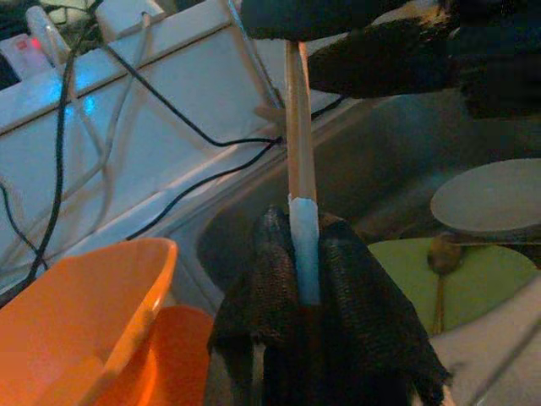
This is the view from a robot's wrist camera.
Please tell me the depth of the spoon at x=439, y=255 as seen from the camera. In meters, please. -> 0.414
What's the distance to the surface at x=368, y=316 from the camera position in meters? -> 0.060
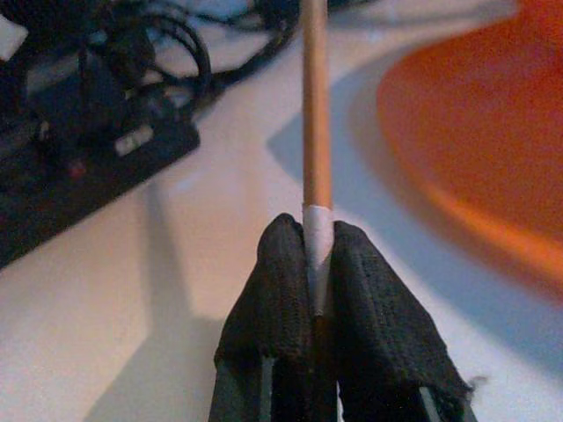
Please tell me the depth of the wooden stick at x=316, y=113 as seen from the camera. In meters, please. -> 0.098
What's the distance to the surface at x=388, y=198 from the camera position in meters? -> 0.148
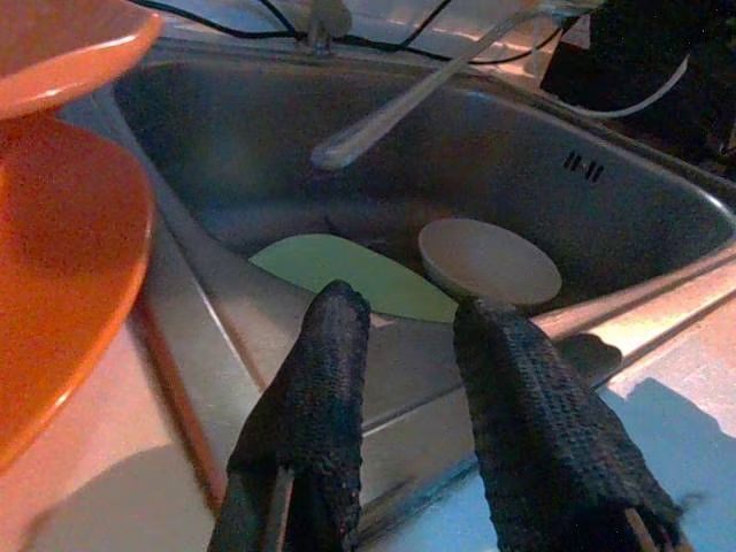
Please tell me the depth of the small beige dish at x=488, y=260 as seen from the camera. In meters, please. -> 0.535
What's the distance to the surface at x=228, y=92 from the camera position in meters? -> 0.415
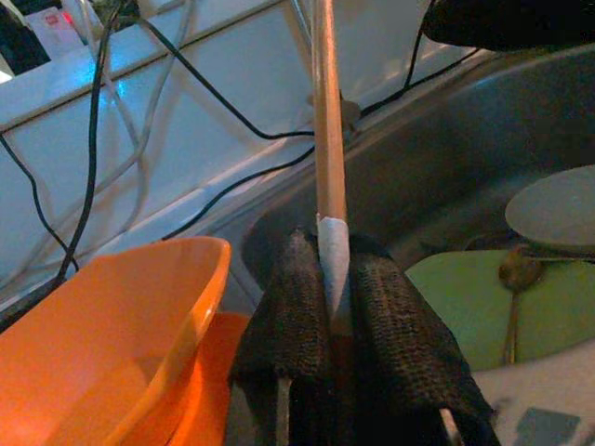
Please tell me the depth of the spoon at x=513, y=288 as seen from the camera. In meters, please. -> 0.383
What's the distance to the surface at x=63, y=243 from the camera position in meters? -> 0.436
